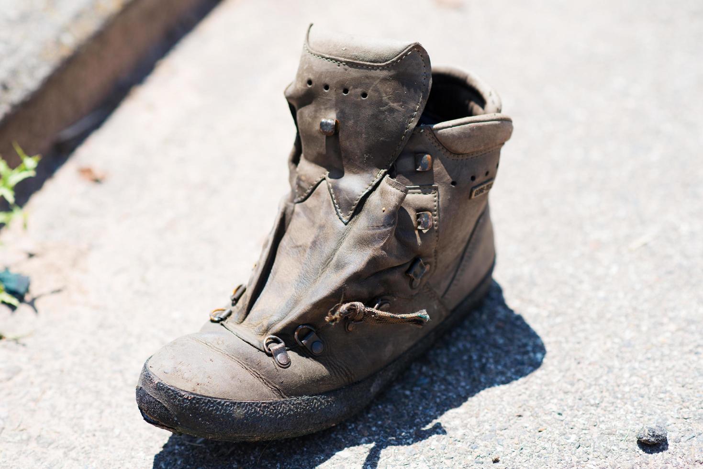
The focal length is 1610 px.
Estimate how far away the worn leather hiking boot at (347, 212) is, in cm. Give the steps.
Opposite edges: (418, 44), (225, 439)
Real span ≈ 29.6 cm
Span in pixels = √((418 - 225)² + (439 - 44)²) = 440 px
Depth = focal length × real span / span in pixels = 1610 × 29.6 / 440 = 108.3 cm
